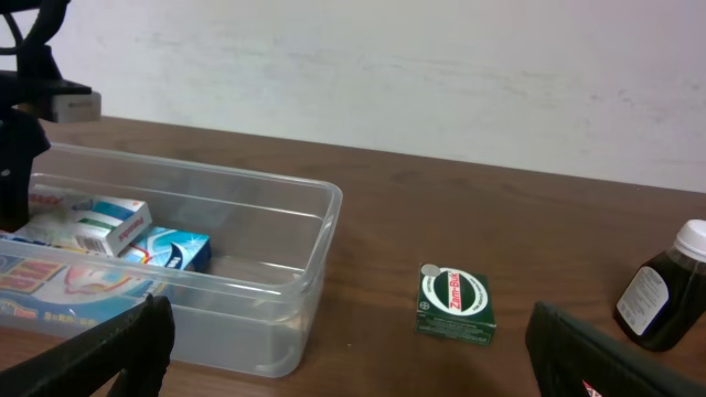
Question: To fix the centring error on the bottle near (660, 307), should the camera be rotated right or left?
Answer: right

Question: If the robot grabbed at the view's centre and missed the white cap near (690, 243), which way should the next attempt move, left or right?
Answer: right

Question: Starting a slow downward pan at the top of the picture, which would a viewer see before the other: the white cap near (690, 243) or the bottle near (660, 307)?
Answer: the white cap

